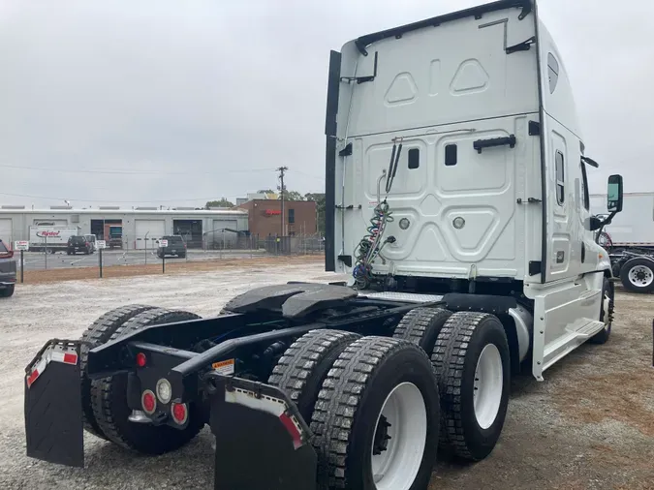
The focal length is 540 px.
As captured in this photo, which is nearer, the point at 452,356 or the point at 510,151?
the point at 452,356

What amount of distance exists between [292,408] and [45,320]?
9.37 meters

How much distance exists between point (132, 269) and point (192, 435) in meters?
23.2

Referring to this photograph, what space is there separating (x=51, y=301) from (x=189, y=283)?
5.49 meters

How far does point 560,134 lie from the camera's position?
5570mm

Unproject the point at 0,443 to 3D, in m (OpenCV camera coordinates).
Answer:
(-2.54, 1.54, 4.21)

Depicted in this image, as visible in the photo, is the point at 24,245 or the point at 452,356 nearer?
the point at 452,356

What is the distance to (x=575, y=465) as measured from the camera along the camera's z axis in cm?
383

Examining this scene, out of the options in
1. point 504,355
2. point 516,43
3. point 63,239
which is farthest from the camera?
point 63,239

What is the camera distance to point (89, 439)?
424cm

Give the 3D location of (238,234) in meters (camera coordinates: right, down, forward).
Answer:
(-10.33, -1.19, 63.53)

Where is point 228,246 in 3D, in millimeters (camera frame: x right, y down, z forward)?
(-10296, 151, 56500)

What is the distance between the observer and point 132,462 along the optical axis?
3.82 meters

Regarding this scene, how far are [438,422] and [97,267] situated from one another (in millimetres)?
26794

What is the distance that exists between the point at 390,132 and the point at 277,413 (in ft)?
13.3

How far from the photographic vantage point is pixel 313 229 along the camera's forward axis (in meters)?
66.9

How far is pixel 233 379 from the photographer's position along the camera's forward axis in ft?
8.39

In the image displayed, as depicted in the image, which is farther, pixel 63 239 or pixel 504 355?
pixel 63 239

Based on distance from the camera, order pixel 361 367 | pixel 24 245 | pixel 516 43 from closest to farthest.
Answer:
pixel 361 367, pixel 516 43, pixel 24 245

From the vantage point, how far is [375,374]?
278 cm

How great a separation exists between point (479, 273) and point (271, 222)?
6088cm

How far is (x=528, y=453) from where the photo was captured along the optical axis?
4.03 meters

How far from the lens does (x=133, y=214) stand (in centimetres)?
6306
